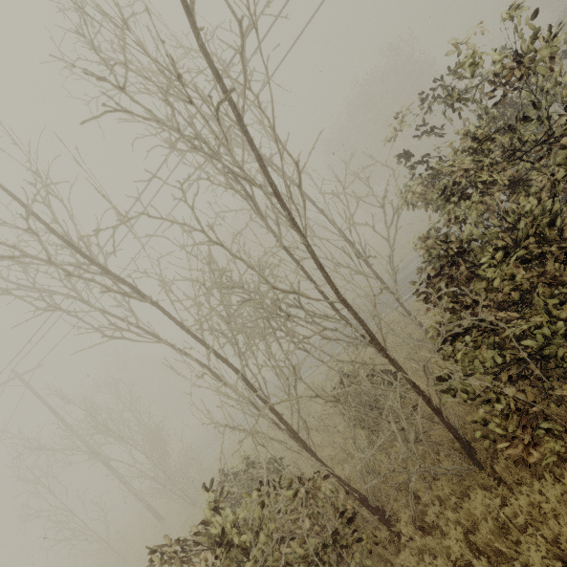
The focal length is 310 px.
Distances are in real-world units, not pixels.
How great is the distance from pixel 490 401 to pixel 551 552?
75.0 inches

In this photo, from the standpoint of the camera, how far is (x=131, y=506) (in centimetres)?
2971

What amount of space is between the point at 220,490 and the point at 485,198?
634cm

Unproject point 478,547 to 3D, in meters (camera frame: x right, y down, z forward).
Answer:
(3.15, 4.25, 4.77)

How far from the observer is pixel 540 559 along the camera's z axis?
3.83 m

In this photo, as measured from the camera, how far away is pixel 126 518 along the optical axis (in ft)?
89.5

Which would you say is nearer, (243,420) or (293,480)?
(293,480)

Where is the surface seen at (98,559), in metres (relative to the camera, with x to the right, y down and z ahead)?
(-13.53, 20.21, 22.39)

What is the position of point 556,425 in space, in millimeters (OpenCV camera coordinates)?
(4438, 2296, 4800)

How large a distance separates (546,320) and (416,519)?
4.36 m

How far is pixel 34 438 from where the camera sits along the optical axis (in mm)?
15029

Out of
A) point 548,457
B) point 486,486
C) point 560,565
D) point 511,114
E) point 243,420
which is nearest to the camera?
point 560,565

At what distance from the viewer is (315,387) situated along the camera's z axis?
782 centimetres

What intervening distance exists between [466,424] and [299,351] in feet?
65.6

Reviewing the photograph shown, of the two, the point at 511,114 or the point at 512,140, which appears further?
the point at 511,114

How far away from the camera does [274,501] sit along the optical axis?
442cm

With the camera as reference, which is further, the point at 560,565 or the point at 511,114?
the point at 511,114

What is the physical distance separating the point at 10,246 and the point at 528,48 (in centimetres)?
682

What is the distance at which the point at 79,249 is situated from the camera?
17.7 ft

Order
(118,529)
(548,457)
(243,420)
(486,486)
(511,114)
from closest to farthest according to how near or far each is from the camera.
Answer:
(548,457) < (486,486) < (511,114) < (243,420) < (118,529)

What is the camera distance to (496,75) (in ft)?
13.1
